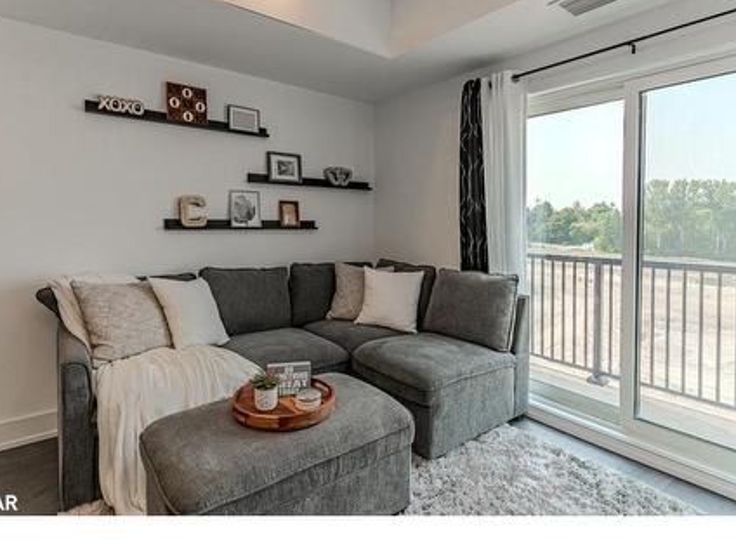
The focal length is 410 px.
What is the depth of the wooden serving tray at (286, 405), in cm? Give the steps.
Edge pixels: (231, 409), (334, 402)
True size: about 37.2 cm
Apparent size = sqrt((334 - 231)^2 + (409 - 402)^2) = 103 px
Depth = focal length * true size / apparent size = 410 * 37.2 / 103 = 148.1 cm
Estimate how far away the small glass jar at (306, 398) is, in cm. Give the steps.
Edge pixels: (294, 400), (322, 400)
True size: about 10.5 cm
Apparent size = 322 - 294 = 28 px
Depth = focal length * true size / apparent size = 410 * 10.5 / 28 = 153.8 cm
